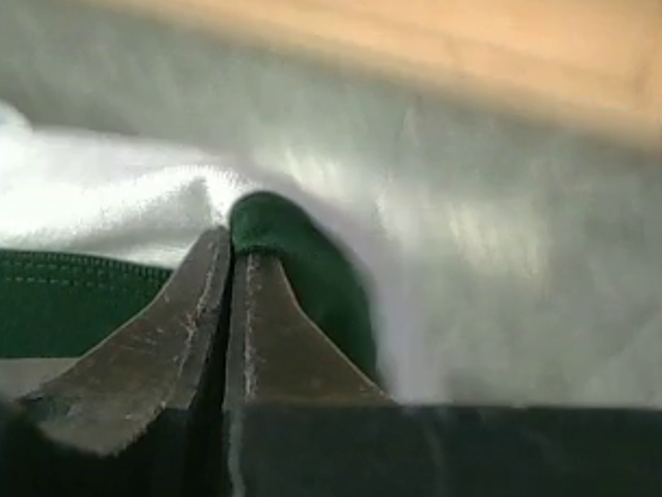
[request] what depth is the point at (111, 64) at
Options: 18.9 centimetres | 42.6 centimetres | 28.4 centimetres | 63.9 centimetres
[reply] 63.9 centimetres
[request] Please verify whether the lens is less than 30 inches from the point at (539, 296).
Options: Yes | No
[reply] Yes
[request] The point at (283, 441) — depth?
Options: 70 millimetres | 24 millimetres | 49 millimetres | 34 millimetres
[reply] 34 millimetres
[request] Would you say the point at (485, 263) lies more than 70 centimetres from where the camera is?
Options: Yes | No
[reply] No
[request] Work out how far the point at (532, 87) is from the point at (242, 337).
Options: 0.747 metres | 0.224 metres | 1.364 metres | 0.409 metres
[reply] 0.409 metres
